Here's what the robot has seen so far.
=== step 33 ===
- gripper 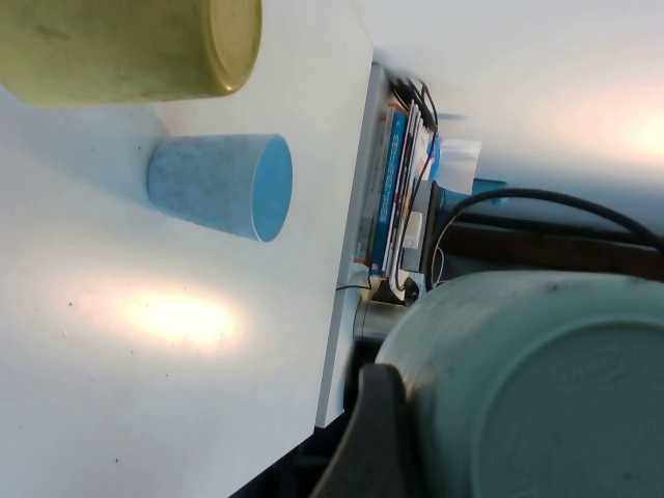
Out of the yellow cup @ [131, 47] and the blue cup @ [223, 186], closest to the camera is the yellow cup.
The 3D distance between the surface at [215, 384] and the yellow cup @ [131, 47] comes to 446mm.
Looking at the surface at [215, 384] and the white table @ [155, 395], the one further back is the surface at [215, 384].
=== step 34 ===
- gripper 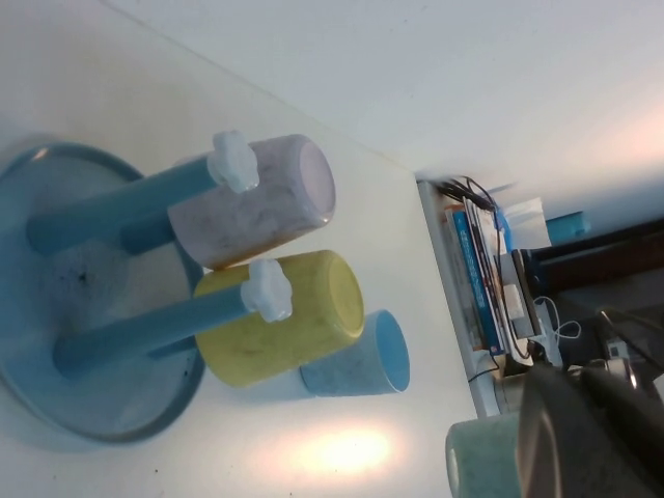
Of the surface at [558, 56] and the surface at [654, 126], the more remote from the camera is the surface at [654, 126].
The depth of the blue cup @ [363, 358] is 548mm.
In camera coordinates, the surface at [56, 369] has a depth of 349mm.
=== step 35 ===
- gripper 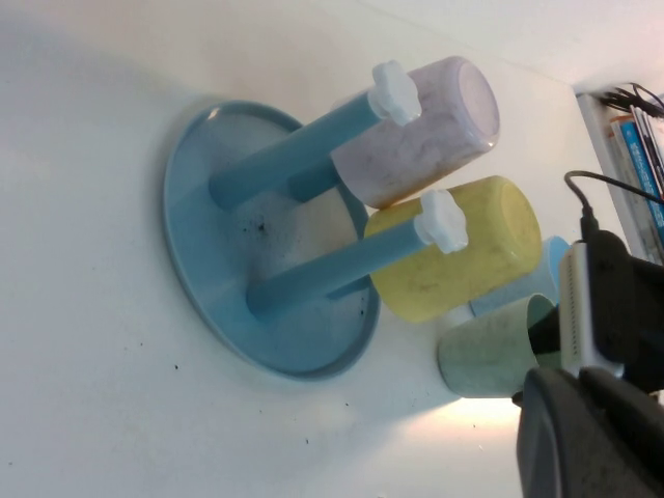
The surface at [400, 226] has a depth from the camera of 316mm.
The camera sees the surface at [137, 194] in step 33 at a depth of 443mm.
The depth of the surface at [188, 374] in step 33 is 563mm.
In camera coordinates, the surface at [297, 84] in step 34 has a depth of 698mm.
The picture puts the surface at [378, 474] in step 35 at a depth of 422mm.
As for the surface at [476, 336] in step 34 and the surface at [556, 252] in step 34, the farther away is the surface at [556, 252] in step 34.
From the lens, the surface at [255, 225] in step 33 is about 436mm away.
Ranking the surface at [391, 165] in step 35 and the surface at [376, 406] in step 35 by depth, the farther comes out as the surface at [376, 406] in step 35.
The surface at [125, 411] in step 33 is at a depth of 471mm.
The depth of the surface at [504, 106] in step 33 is 1176mm.
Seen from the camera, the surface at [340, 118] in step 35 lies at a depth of 337mm.
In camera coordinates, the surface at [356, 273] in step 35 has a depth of 340mm.
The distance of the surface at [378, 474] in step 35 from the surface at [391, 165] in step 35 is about 206mm.
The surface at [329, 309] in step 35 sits 432mm from the camera.
